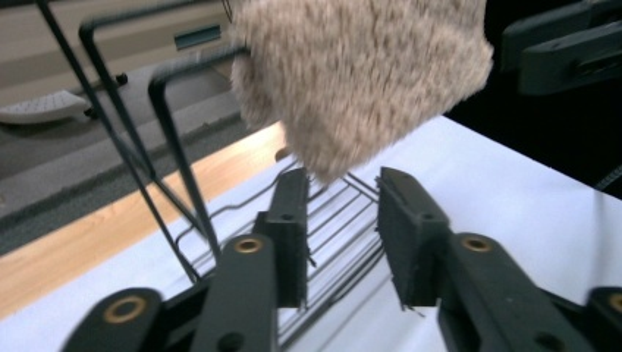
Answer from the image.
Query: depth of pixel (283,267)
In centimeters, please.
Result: 7.9 centimeters
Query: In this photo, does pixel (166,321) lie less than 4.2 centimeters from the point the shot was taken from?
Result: No
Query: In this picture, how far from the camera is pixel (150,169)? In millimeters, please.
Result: 158 millimeters
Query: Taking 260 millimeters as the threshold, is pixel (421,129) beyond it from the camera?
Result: Yes
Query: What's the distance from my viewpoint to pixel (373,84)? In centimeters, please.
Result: 12.1 centimeters
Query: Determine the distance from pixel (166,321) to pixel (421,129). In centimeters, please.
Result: 51.8 centimeters
